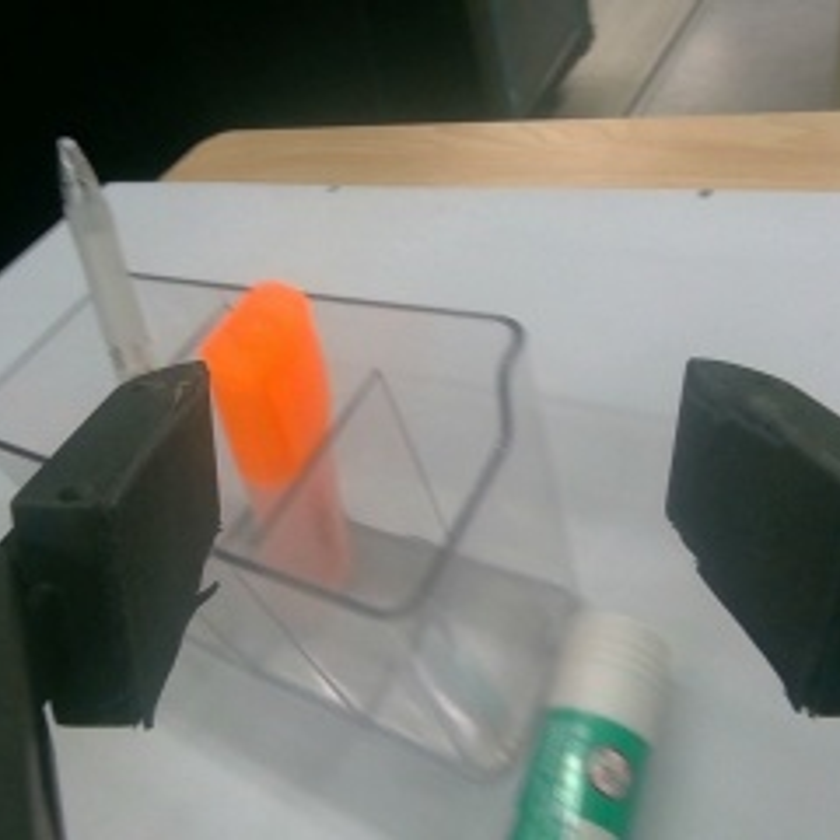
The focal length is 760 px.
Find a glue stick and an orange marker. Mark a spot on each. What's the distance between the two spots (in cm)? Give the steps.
Glue stick: at (596, 740), depth ≈ 16.4 cm
Orange marker: at (260, 351), depth ≈ 13.9 cm
Difference across the image ≈ 10.7 cm
Depth difference = 16.4 − 13.9 = 2.5 cm
Straight-line distance = √(difference across the image² + depth difference²) = √(10.7² + 2.5²) = 11.0 cm
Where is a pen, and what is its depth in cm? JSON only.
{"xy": [85, 208], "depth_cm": 19.7}
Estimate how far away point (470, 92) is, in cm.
156.6
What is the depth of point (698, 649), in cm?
19.6
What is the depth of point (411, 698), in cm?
16.6
